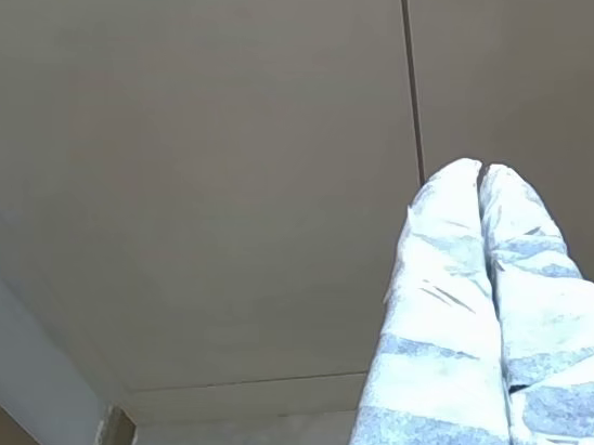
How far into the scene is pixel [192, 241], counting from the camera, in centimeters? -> Approximately 76.7cm.
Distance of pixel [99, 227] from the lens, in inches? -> Roughly 29.6in from the viewpoint.
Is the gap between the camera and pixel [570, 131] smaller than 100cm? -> Yes.
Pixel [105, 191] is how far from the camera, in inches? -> Pixel [105, 191] sits about 28.2in away.
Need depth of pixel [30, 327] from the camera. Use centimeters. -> I'd estimate 84.5cm.
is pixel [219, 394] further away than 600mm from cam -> Yes.
